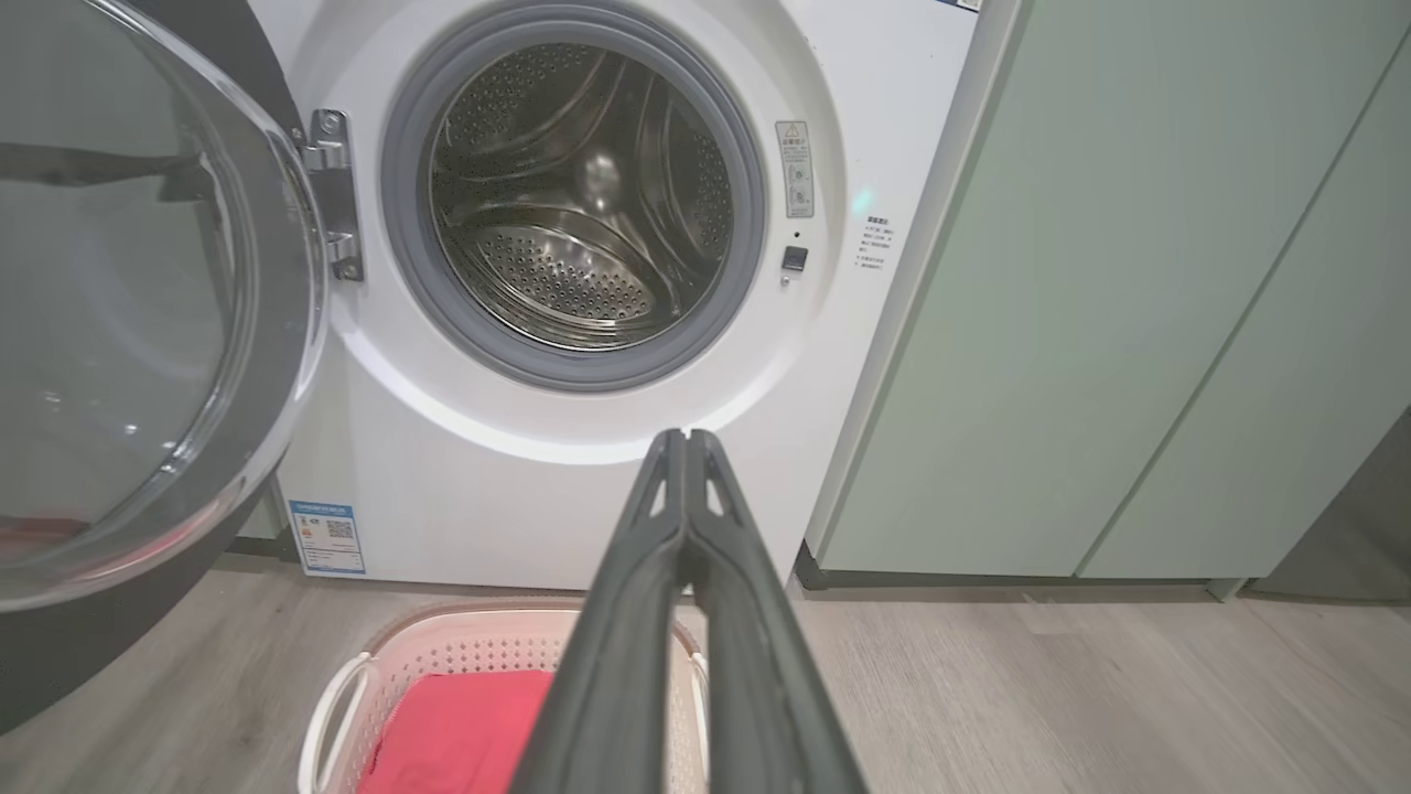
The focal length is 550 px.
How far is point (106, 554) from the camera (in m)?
0.233
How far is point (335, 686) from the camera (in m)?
0.395
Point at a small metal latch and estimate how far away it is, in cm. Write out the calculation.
Pixel: (325, 152)
Edge pixels: (321, 109), (341, 279)
Size in the image = √((341 - 321)² + (279 - 109)²) = 171 px
Actual size ≈ 14.1 cm
Distance from the camera = focal length × actual size / size in the image = 550 × 14.1 / 171 = 45.4 cm
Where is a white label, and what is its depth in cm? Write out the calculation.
Pixel: (796, 156)
Edge pixels: (791, 121), (803, 217)
Size in the image = √((803 - 791)² + (217 - 121)²) = 97 px
Actual size ≈ 8.2 cm
Distance from the camera = focal length × actual size / size in the image = 550 × 8.2 / 97 = 46.5 cm
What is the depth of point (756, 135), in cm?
46.2
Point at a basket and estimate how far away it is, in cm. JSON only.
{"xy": [502, 635], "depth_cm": 52.6}
